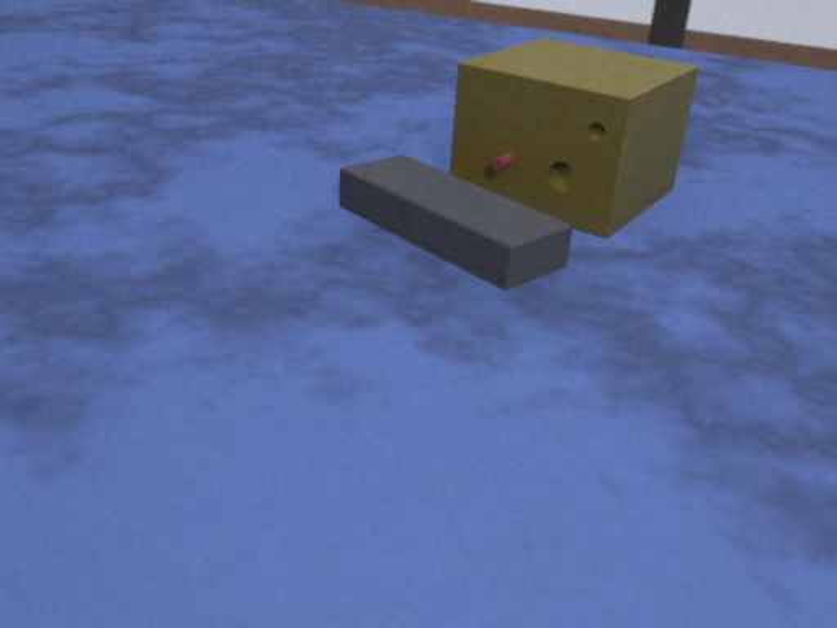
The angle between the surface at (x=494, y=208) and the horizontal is 0 deg.
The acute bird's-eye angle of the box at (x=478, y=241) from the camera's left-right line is 48 deg.
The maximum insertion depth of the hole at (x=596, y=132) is 1.1 cm.
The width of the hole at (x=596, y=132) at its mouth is 0.7 cm.
